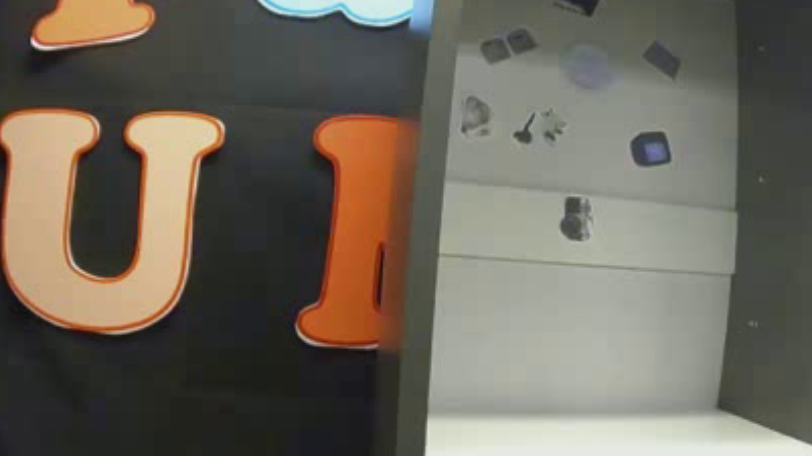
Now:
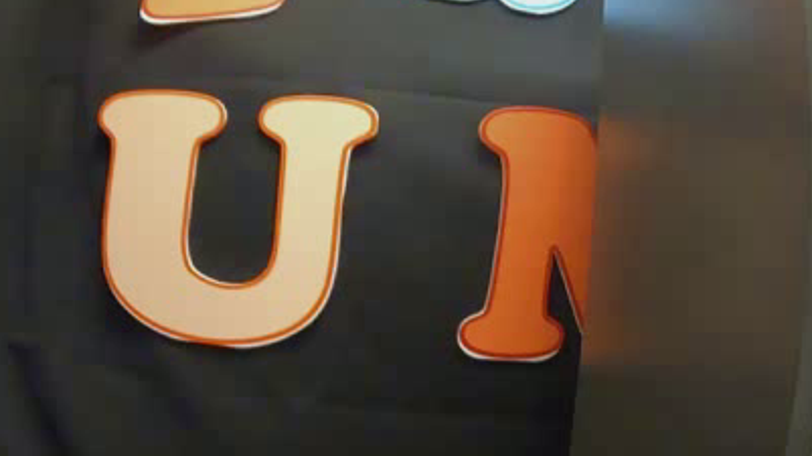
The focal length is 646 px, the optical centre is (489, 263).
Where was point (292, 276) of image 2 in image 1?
[152, 272]
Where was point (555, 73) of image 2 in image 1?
[387, 83]
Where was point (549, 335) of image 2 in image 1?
[376, 324]
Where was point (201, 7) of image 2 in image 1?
[81, 33]
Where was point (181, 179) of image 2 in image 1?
[62, 188]
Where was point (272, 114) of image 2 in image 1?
[136, 129]
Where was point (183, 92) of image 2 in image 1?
[65, 110]
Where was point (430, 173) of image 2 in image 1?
[270, 178]
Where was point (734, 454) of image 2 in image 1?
[392, 429]
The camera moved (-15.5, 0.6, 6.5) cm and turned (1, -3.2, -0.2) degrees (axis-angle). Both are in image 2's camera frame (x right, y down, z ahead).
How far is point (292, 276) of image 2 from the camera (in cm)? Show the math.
Same point in image 1: (152, 272)
Lens distortion: too large to triangulate
Depth ≈ 65.6 cm
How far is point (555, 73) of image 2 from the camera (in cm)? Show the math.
Same point in image 1: (387, 83)
Lens distortion: too large to triangulate
Depth ≈ 72.2 cm
